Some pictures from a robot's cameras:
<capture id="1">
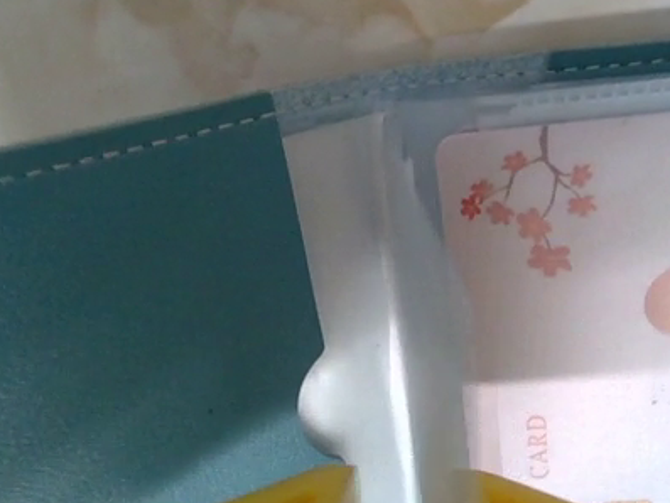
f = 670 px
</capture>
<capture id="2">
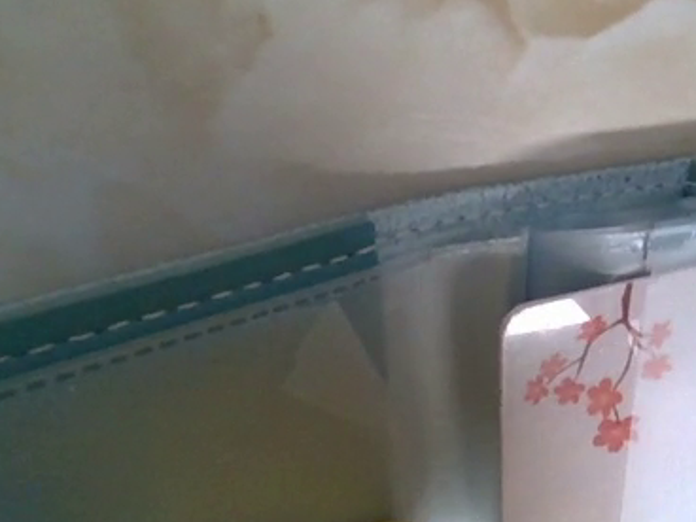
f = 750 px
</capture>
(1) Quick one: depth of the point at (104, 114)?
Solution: 71 millimeters
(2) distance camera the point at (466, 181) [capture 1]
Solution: 94 millimeters
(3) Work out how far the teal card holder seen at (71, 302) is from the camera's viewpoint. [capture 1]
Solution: 80 millimeters
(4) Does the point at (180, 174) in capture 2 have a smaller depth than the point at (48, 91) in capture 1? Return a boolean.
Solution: True
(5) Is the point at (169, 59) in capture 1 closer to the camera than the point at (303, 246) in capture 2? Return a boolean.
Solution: False
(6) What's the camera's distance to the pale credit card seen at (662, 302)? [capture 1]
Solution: 97 millimeters
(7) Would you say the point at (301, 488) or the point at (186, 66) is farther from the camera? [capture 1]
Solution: The point at (186, 66)
